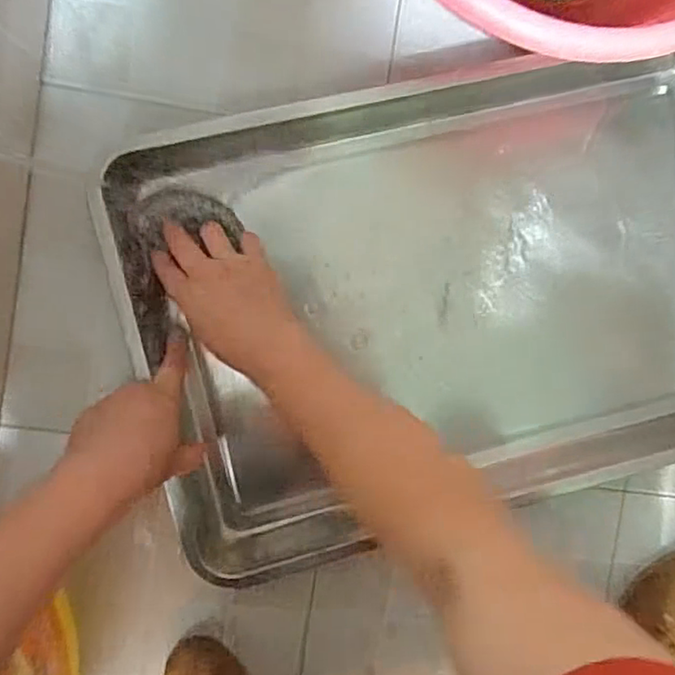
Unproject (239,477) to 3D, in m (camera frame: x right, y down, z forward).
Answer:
(-0.091, 0.131, 0.587)

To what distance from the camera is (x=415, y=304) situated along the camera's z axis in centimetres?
57.1

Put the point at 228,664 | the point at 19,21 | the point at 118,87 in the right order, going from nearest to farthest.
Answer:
the point at 19,21, the point at 118,87, the point at 228,664

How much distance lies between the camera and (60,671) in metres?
0.519

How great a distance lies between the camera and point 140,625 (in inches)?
23.18

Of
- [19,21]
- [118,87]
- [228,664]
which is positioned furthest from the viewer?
[228,664]

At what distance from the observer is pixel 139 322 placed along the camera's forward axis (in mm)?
512

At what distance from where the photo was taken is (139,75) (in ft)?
1.714

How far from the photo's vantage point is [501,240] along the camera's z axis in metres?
0.569

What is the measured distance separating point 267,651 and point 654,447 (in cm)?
41.7

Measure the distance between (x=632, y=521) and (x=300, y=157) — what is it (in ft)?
1.593

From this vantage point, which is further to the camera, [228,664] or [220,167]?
[228,664]

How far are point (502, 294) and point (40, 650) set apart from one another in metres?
0.485

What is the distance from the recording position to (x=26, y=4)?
0.480 m

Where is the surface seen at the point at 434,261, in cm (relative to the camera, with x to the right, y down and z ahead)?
(9.1, -7.1, 56.2)

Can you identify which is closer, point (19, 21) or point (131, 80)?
point (19, 21)

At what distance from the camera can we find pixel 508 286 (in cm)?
57.2

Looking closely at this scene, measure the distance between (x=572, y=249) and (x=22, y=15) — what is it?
509mm

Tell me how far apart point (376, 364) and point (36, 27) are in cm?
40.2

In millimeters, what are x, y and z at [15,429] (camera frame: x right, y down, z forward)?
(-289, 81, 570)

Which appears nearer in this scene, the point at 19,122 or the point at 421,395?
the point at 19,122

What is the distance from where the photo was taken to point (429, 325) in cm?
57.0

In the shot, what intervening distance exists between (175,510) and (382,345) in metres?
0.231
